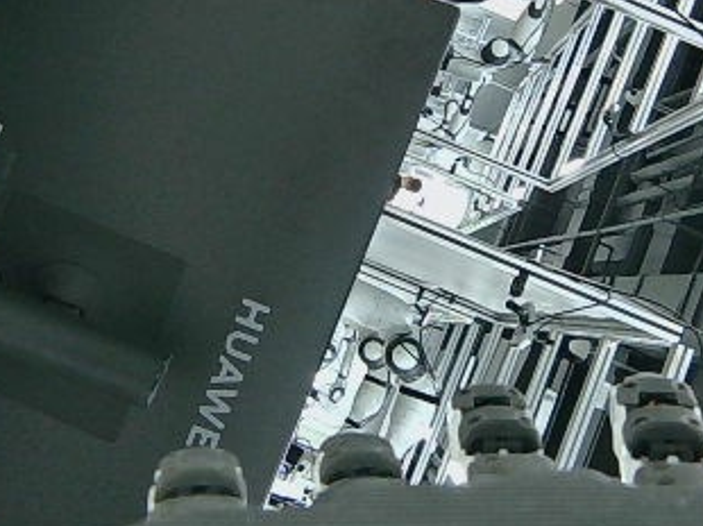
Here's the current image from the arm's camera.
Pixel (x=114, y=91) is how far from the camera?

Relative to the camera, pixel (x=114, y=91) sits at a depth of 65.7cm.

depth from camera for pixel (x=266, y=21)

In this image, the depth of pixel (x=266, y=21) is roughly 64.6cm.

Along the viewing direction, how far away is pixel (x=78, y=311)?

The distance from the camera to pixel (x=78, y=311) is 65.4cm.

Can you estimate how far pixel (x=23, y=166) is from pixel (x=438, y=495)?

Measured point to point, pixel (x=438, y=495) and pixel (x=23, y=166) are 61.3cm apart.

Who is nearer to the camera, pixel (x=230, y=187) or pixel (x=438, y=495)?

Of pixel (x=230, y=187) and pixel (x=438, y=495), the shallower in depth is pixel (x=438, y=495).

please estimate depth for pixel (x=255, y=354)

From the viewpoint of this photo, pixel (x=255, y=354) is 64.9cm away.

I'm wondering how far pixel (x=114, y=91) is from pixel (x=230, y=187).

In the real scene, pixel (x=230, y=187) and pixel (x=114, y=91) are separated by 9.5cm, point to point.

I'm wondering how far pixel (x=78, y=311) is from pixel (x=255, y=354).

From pixel (x=255, y=354) to pixel (x=78, y=311) it is 11.1cm.

